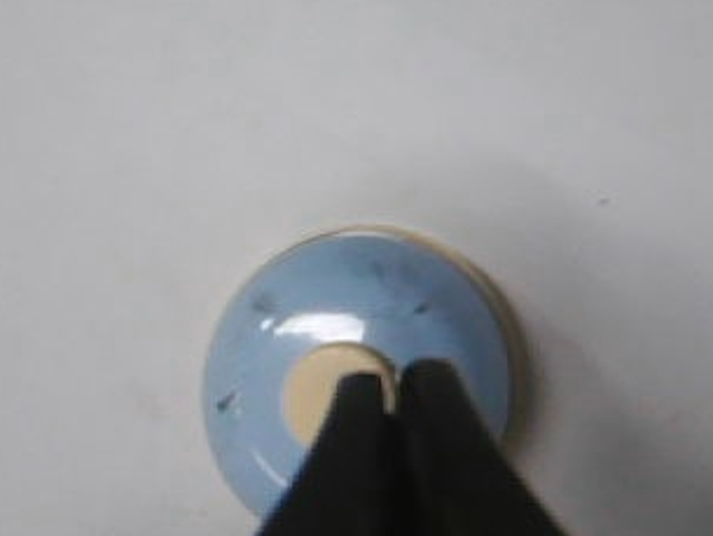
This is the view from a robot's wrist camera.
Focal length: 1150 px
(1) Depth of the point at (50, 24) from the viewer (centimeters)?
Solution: 24.6 centimeters
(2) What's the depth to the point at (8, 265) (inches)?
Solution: 9.7 inches
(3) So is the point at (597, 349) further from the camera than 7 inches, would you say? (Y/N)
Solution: Y
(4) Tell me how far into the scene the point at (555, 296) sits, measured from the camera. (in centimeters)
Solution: 23.8 centimeters
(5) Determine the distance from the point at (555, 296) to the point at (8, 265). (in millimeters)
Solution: 115 millimeters
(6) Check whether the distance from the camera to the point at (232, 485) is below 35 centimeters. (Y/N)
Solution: Y
